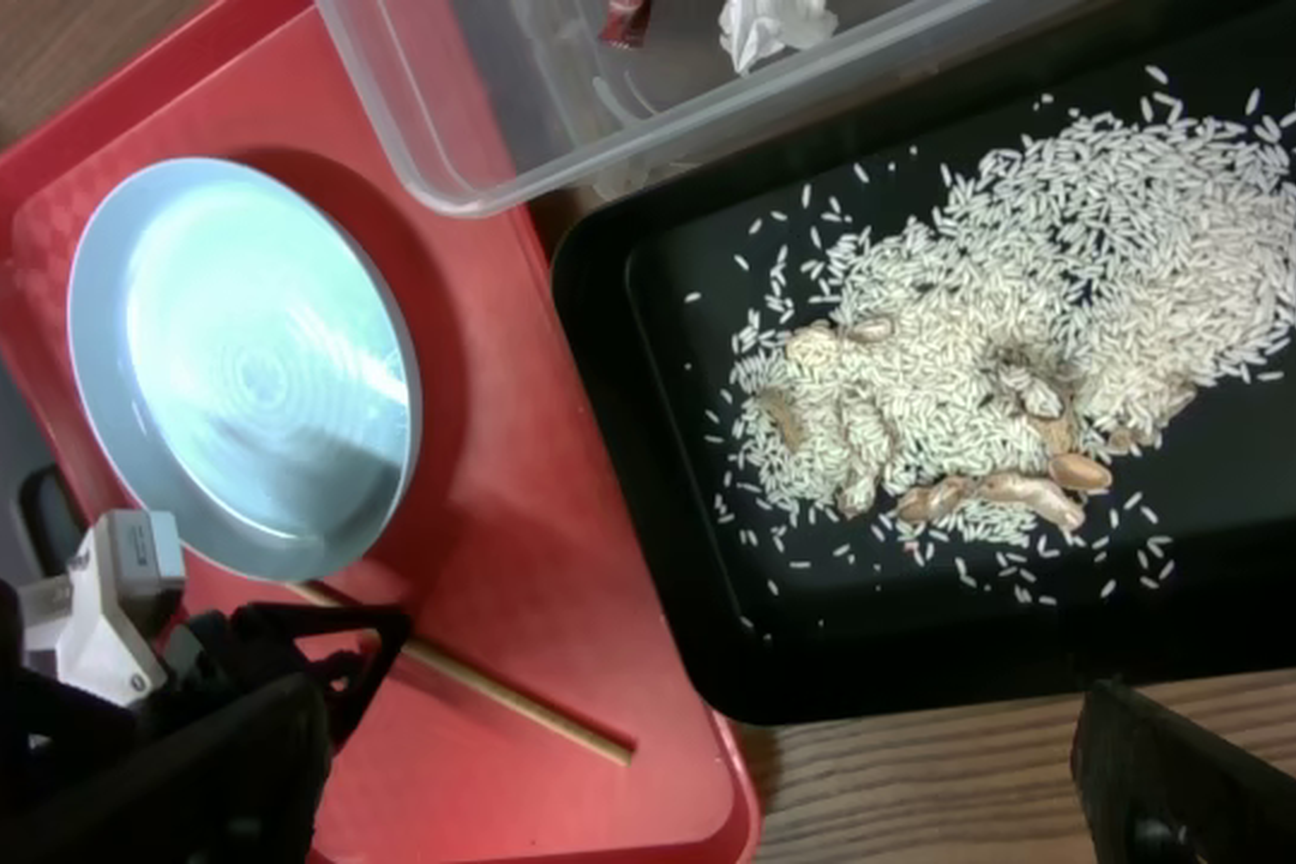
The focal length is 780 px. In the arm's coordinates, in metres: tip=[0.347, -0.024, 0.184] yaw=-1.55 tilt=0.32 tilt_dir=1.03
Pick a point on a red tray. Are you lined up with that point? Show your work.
Red tray: pixel (502, 555)
Going straight down, the gripper lands at: (851, 397)
Gap right in the image ~ -0.146 m
Gap up in the image ~ -0.081 m
Image right, in the arm's axes = (cos(yaw), sin(yaw)) = (cos(-1.55), sin(-1.55)) = (0.021, -1.000)
Image up, in the arm's axes = (-sin(yaw), cos(yaw)) = (1.000, 0.021)
Move = gap right * image right + gap up * image up = -0.146 * (0.021, -1.000) + (-0.081) * (1.000, 0.021) = (-0.084, 0.144) m
New position = tip + move = (0.347, -0.024) + (-0.084, 0.144) = (0.263, 0.120) m
Distance to move = sqrt((-0.084)**2 + 0.144**2) = 0.167 m
Lined up (within 0.02 m)? 0.167 >= 0.02, so no
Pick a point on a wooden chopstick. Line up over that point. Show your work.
Wooden chopstick: pixel (560, 723)
Going straight down, the gripper lands at: (851, 397)
Gap right in the image ~ -0.122 m
Gap up in the image ~ -0.159 m
Image right, in the arm's axes = (cos(yaw), sin(yaw)) = (cos(-1.55), sin(-1.55)) = (0.021, -1.000)
Image up, in the arm's axes = (-sin(yaw), cos(yaw)) = (1.000, 0.021)
Move = gap right * image right + gap up * image up = -0.122 * (0.021, -1.000) + (-0.159) * (1.000, 0.021) = (-0.162, 0.119) m
New position = tip + move = (0.347, -0.024) + (-0.162, 0.119) = (0.185, 0.095) m
Distance to move = sqrt((-0.162)**2 + 0.119**2) = 0.201 m
Already lined up (within 0.02 m)? 0.201 >= 0.02, so no
